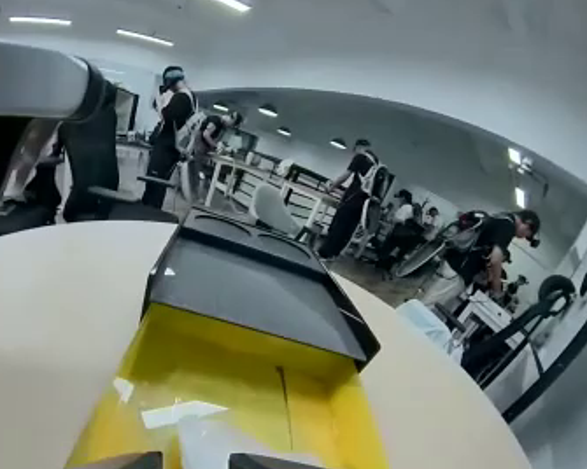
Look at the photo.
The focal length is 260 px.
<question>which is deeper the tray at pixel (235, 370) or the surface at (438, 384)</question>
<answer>the surface at (438, 384)</answer>
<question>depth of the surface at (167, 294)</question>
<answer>18.9 centimetres</answer>
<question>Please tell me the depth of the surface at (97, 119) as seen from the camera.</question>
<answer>115.6 centimetres</answer>
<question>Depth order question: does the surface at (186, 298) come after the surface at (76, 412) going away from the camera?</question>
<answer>yes</answer>
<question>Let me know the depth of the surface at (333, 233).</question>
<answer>357.2 centimetres</answer>
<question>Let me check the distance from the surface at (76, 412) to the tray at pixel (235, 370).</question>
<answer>14.1 centimetres</answer>
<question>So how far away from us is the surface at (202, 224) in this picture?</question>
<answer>32.8 centimetres</answer>
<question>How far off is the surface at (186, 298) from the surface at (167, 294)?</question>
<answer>1.7 centimetres</answer>
